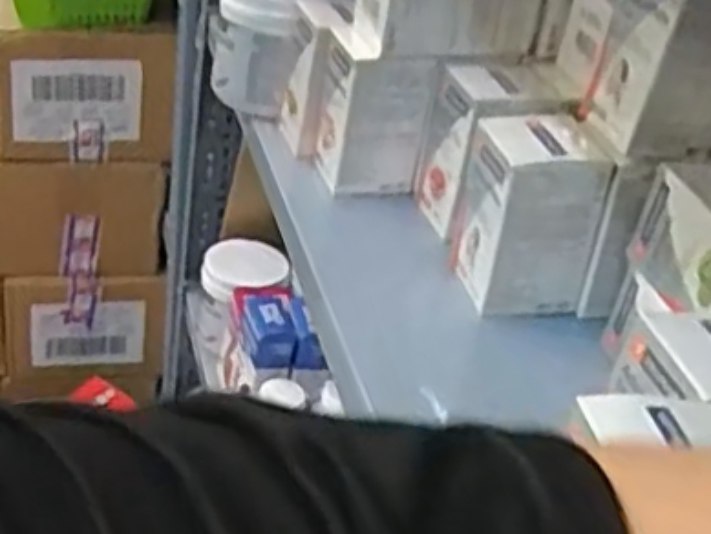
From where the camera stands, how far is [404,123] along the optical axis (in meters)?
0.719

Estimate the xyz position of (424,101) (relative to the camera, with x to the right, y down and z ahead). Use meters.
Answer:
(0.042, -0.108, 0.707)

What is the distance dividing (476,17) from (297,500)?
0.551m

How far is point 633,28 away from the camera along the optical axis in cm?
59.1

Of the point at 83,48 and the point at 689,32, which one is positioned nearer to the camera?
the point at 689,32

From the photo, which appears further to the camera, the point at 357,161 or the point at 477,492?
the point at 357,161

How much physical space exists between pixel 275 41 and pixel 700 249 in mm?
364

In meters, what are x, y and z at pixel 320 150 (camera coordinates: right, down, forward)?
(-0.026, -0.082, 0.758)

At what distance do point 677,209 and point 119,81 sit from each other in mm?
778

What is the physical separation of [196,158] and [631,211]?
632mm

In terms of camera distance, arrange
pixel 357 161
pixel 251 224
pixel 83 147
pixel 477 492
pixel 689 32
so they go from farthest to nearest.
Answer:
pixel 83 147 → pixel 251 224 → pixel 357 161 → pixel 689 32 → pixel 477 492

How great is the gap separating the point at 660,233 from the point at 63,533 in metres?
0.460

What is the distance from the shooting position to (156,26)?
1.213m

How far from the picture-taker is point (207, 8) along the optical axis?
101.8 cm

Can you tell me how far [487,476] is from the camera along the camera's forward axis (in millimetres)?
223

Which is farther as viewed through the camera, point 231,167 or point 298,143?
point 231,167

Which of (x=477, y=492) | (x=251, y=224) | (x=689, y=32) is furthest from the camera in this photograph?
(x=251, y=224)

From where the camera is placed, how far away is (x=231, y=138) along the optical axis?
1100 mm

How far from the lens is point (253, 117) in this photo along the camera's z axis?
31.79 inches

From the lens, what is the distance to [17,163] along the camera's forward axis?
1213mm

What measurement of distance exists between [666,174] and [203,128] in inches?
24.95

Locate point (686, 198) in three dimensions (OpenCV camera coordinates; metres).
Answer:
(0.156, -0.034, 0.559)

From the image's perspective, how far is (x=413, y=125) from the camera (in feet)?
2.363
